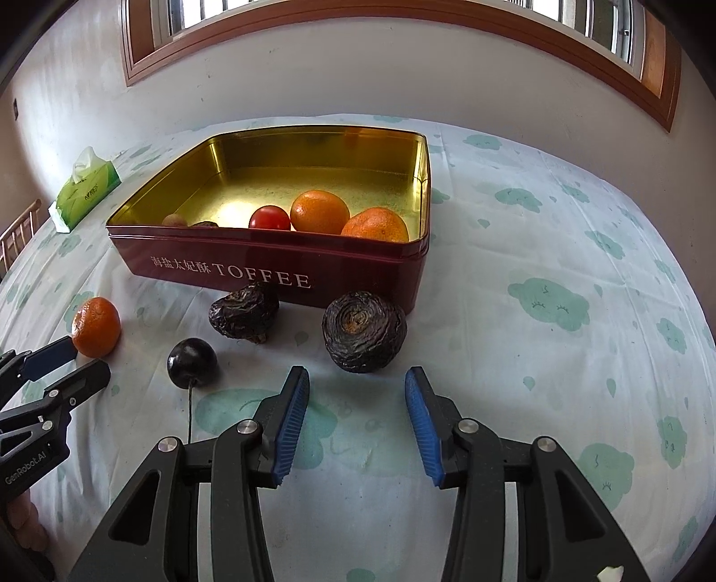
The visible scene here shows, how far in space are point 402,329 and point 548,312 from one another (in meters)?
0.115

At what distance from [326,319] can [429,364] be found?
57 millimetres

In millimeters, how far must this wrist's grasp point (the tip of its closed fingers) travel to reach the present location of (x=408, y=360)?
27

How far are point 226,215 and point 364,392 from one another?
193 millimetres

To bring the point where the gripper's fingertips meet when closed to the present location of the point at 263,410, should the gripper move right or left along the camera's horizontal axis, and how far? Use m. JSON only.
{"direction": "left", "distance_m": 0.033}

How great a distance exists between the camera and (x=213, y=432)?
4.31 inches

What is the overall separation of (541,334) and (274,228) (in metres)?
0.181

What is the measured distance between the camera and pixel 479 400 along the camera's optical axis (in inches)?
4.72

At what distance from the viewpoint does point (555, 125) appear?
1.256ft

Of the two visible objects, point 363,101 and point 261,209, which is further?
point 363,101

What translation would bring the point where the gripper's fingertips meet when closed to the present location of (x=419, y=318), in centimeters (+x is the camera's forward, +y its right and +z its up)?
(2.2, 3.4, 2.8)

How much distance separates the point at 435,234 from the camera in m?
0.198

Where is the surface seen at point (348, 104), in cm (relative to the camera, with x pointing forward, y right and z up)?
(48.7, -1.7, 43.5)

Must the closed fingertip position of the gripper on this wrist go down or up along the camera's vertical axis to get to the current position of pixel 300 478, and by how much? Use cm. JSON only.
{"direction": "down", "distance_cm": 3.8}

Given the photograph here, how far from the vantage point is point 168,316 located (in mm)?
150

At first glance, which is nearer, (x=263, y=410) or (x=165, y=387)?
(x=263, y=410)

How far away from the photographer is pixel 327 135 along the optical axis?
236 mm

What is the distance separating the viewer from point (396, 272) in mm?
124

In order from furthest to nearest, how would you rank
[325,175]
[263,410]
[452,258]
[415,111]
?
[415,111]
[325,175]
[452,258]
[263,410]

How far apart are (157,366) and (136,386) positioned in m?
0.020

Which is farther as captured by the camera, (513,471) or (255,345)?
(255,345)

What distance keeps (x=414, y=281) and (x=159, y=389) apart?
15.1 cm

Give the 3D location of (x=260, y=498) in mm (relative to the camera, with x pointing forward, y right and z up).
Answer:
(92, -42, -84)

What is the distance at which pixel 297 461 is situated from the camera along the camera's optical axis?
10.4cm

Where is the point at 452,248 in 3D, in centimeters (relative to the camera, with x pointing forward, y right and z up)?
(18.8, 6.9, 4.0)

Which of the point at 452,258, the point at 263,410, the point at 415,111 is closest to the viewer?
the point at 263,410

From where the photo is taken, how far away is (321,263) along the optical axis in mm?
128
